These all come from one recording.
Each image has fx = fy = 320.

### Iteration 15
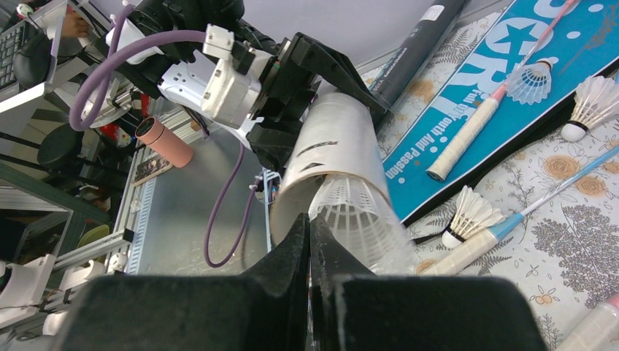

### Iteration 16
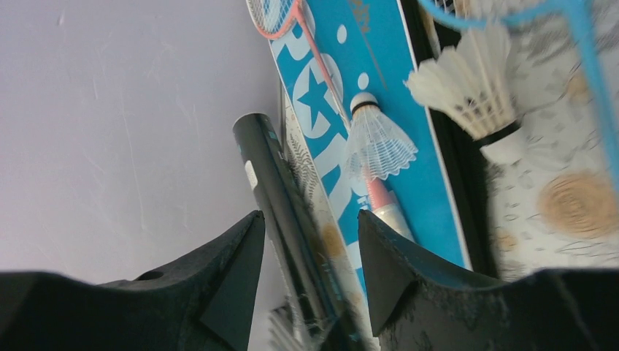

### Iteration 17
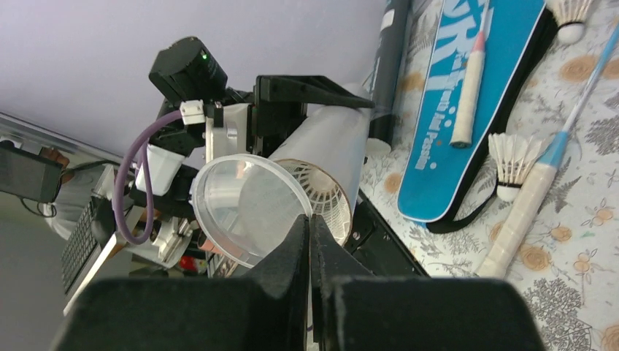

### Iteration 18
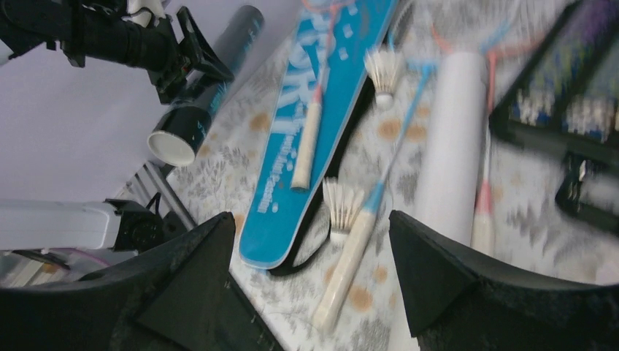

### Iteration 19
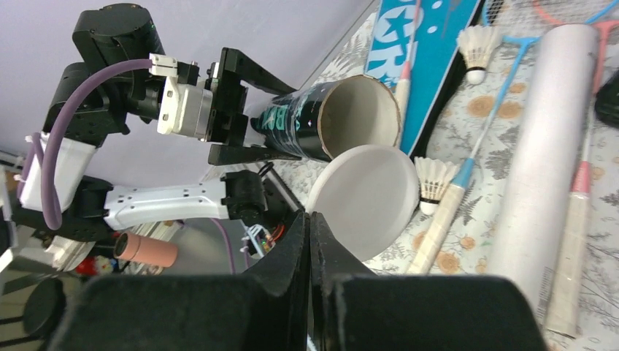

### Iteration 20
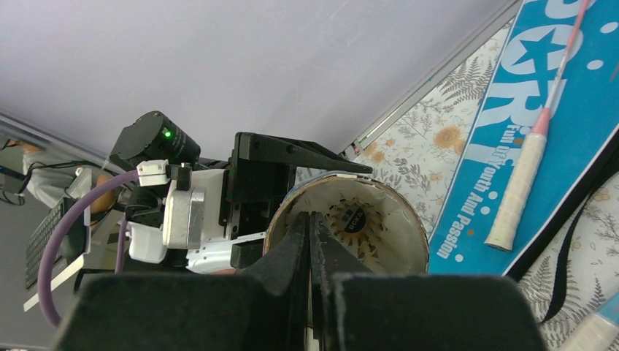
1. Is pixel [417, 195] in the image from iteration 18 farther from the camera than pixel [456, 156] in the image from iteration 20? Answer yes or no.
no
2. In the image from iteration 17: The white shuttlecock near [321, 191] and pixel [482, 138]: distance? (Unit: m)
0.37 m
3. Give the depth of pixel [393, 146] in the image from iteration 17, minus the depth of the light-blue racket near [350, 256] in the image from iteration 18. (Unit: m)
0.21 m
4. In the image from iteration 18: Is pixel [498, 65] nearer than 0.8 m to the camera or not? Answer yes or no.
yes
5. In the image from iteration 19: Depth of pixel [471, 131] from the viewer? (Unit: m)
0.50 m
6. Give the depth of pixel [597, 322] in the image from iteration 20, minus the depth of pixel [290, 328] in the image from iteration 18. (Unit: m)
-0.12 m
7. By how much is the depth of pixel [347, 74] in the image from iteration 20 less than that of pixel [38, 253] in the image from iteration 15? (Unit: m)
1.60 m
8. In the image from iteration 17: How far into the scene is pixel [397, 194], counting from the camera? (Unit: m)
0.56 m
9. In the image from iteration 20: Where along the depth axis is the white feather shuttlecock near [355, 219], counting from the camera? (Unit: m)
0.18 m
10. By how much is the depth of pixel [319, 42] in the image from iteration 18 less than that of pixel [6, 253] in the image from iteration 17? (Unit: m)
1.07 m
